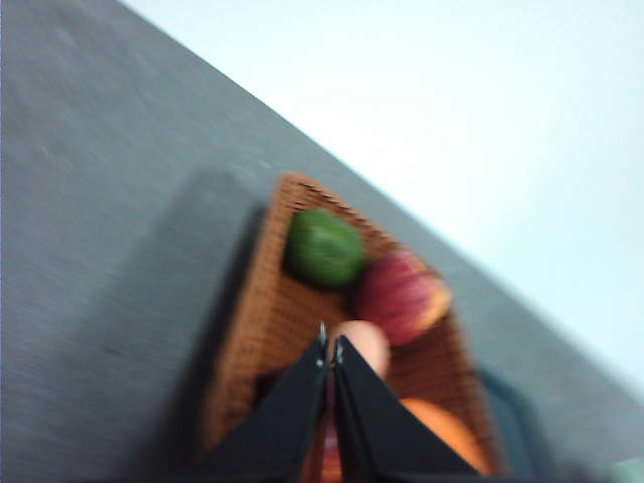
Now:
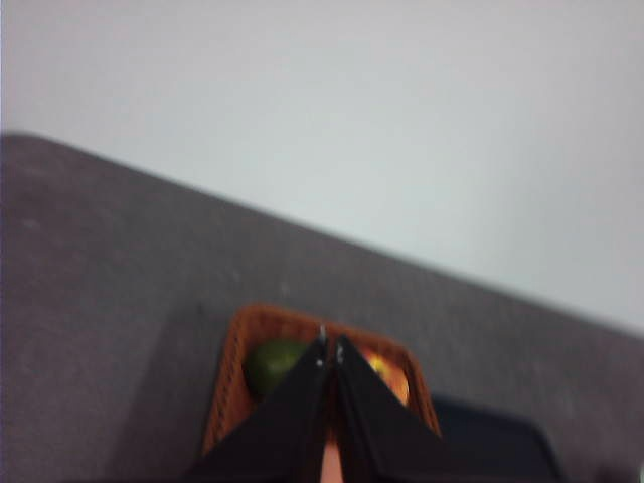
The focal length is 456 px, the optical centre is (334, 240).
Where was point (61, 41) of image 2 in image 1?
out of view
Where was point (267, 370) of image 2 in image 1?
[313, 234]
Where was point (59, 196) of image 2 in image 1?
[95, 26]
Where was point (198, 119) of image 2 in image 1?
out of view
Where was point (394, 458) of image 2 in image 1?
on the gripper
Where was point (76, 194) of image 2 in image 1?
[113, 32]
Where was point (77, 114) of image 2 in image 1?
out of view
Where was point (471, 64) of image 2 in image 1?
out of view
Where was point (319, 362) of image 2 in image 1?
on the gripper
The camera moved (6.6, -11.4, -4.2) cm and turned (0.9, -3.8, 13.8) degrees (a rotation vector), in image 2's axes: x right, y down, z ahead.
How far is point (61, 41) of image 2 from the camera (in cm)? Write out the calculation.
Match in image 1: out of view, so can't triangulate
Depth ≈ 64.1 cm
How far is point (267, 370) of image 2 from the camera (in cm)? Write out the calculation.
Match in image 1: (313, 234)
Lens distortion: small
Corrected for the turn = (313, 234) rotated by (-0.9, 3.8, -13.8) degrees = (343, 243)
Disparity in y = 243 - 370 = -127 px
Pixels from centre = 243 - 240 = 3 px
Depth = (focal length × move down - pixels from centre × move ahead) / disparity = (456 × (-11.4) - 3 × (-4.2)) / (-127) = (-5198.4 - (-12.6)) / (-127) = -5185.8 / (-127) = 40.8 cm
